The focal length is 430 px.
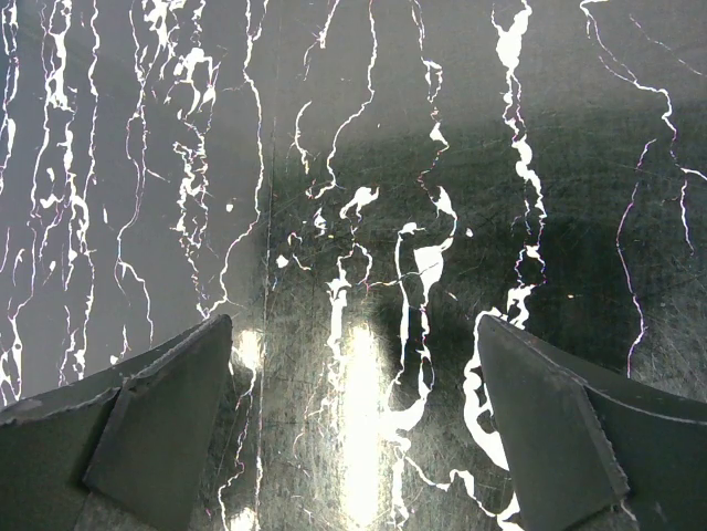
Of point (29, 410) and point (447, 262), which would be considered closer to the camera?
point (29, 410)

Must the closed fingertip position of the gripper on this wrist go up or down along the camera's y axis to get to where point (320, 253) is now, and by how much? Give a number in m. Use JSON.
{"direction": "up", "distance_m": 0.028}

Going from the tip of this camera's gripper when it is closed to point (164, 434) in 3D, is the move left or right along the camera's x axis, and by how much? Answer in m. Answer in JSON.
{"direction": "left", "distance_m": 0.043}

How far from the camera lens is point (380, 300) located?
210 mm

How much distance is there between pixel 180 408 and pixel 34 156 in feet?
1.033

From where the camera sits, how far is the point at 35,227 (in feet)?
1.027

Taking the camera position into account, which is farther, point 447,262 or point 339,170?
point 339,170

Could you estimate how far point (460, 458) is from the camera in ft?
0.623

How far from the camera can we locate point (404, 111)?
0.702 feet

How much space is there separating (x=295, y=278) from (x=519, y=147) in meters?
0.126

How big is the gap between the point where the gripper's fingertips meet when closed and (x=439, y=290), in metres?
0.065

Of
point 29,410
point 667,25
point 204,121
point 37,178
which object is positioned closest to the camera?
point 29,410

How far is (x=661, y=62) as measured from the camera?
0.571 feet

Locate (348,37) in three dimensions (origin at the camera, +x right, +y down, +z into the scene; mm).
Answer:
(-5, -124, 230)

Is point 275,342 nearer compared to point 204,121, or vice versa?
point 275,342

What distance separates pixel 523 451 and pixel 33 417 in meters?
0.106

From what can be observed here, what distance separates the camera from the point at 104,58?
0.301 meters

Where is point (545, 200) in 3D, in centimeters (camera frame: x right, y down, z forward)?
(8.1, -3.0, 18.6)

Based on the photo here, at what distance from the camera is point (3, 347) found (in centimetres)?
31.4

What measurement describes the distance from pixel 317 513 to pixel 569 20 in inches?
10.16

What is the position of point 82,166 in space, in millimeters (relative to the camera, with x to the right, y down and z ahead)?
(-193, -73, 300)

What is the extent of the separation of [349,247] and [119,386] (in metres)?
0.143

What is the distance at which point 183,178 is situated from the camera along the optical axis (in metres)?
0.264

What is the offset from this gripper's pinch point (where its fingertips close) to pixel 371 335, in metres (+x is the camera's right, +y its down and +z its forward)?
(0.008, 0.012, 0.061)

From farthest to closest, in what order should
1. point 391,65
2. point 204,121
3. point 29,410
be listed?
point 204,121
point 391,65
point 29,410

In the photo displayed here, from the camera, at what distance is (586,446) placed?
0.263ft

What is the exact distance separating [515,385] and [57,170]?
1.112ft
